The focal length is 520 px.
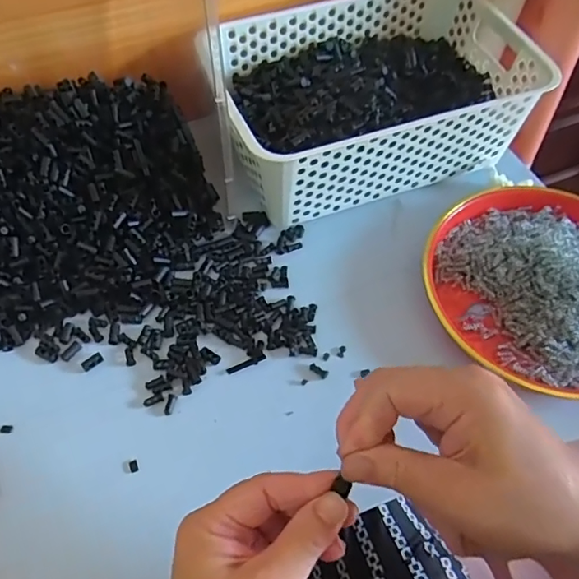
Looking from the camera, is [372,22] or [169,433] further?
[372,22]

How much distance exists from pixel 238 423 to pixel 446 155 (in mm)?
329

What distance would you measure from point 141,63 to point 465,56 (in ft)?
1.184

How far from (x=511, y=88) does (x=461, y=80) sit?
2.01 inches

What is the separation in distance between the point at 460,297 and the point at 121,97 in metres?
0.371

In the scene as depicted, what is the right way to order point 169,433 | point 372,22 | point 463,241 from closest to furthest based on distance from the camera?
point 169,433
point 463,241
point 372,22

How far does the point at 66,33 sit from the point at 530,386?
0.525 meters

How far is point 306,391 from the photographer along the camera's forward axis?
445mm

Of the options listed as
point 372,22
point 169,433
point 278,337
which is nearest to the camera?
point 169,433

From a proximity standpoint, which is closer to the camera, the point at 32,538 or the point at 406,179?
the point at 32,538

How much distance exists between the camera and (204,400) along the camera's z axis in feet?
1.424

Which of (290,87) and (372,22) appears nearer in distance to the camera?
(290,87)

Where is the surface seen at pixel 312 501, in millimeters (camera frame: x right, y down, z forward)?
(12, 106, 262)

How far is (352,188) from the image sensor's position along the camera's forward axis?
1.704ft

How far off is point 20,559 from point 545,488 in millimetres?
338

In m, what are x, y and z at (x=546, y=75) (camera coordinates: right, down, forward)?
(0.245, -0.204, 0.509)

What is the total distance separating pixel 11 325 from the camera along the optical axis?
1.472 ft

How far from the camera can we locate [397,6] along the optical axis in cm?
59.5

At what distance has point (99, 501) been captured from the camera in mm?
383

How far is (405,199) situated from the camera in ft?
1.842

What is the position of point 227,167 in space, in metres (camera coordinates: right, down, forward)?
(-0.056, -0.110, 0.474)

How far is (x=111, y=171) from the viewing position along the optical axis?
19.00 inches

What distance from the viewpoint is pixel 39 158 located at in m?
0.475
